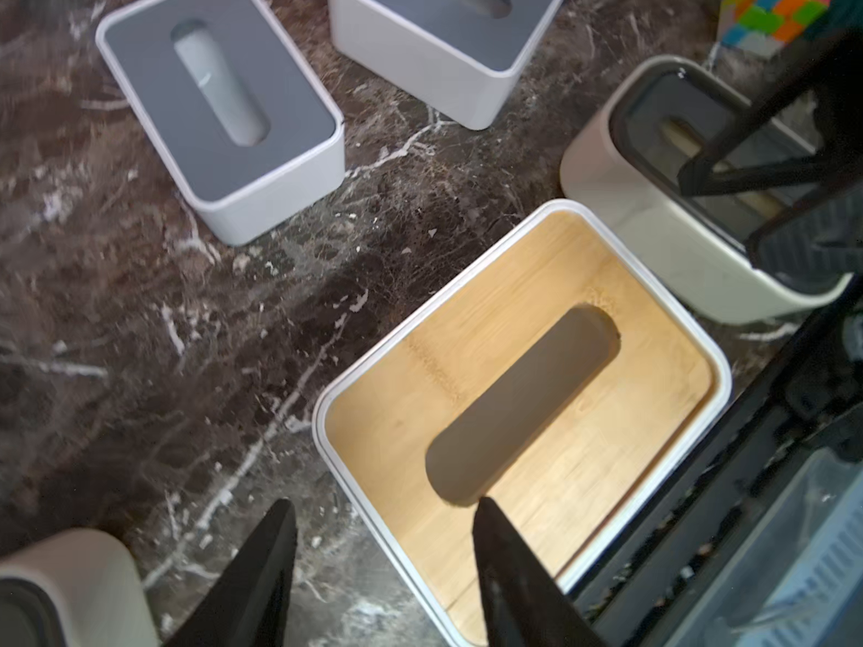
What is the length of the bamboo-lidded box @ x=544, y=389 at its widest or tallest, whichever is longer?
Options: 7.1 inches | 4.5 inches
7.1 inches
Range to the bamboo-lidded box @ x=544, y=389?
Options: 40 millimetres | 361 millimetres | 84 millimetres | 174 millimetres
174 millimetres
